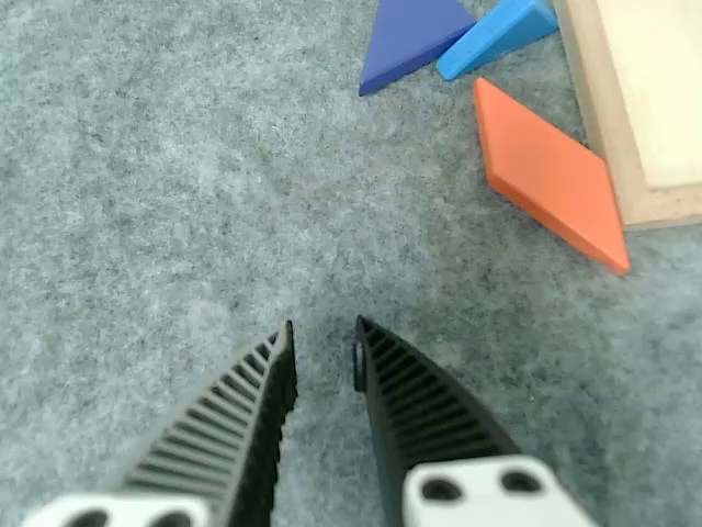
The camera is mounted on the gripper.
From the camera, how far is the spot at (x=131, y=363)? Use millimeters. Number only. 153
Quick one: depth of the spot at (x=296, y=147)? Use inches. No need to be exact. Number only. 7
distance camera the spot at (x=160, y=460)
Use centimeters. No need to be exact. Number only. 8
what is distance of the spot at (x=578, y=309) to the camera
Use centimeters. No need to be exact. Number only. 15
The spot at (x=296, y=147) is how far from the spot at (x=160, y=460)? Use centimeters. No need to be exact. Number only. 11
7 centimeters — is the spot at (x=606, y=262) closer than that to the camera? no
